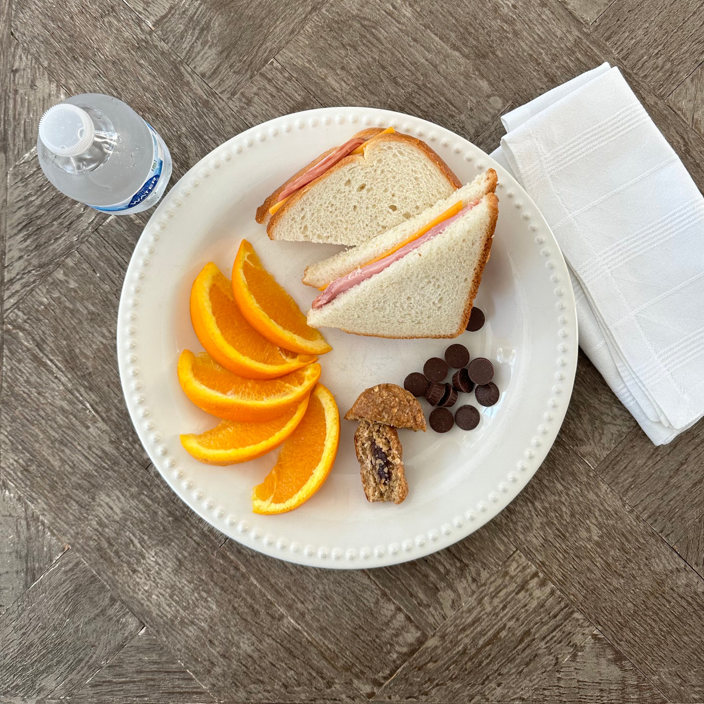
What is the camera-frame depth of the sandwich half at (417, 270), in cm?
43.2
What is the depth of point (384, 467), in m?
0.438
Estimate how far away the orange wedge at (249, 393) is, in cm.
43.3
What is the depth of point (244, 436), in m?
0.432
